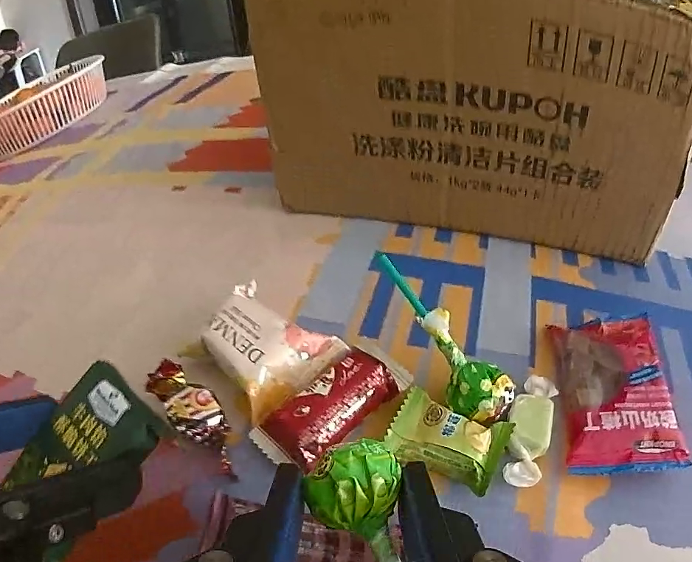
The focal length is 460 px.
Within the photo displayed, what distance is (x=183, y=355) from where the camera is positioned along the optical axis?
7.65 inches

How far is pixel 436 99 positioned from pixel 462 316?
10.7 centimetres

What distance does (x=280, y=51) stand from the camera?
211 mm

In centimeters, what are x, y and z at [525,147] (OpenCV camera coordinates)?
(8.9, -6.9, 21.0)

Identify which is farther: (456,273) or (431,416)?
(456,273)

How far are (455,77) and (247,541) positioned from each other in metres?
0.203

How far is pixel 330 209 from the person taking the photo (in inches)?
11.01

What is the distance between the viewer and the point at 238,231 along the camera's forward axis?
0.283 metres

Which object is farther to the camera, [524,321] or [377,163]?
[377,163]

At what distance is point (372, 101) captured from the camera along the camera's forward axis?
0.219m

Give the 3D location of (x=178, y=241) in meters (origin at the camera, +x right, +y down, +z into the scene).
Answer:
(-0.109, -0.028, 0.284)

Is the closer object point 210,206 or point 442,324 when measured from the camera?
point 442,324

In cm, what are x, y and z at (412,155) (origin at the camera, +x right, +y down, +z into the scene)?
(3.5, -6.8, 23.5)

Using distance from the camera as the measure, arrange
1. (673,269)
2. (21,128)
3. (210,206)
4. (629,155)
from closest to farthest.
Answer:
(629,155)
(673,269)
(210,206)
(21,128)

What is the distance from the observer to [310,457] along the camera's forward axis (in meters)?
0.152

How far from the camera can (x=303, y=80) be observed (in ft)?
0.722

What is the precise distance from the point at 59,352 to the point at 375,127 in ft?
0.700

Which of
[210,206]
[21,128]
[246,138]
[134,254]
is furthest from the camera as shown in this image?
[21,128]

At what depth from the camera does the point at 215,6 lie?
4.898 ft

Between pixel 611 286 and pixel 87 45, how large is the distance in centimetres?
109.5

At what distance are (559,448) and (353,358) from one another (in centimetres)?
9.1

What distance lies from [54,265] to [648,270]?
39.9 cm

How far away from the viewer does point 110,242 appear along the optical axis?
0.296 m
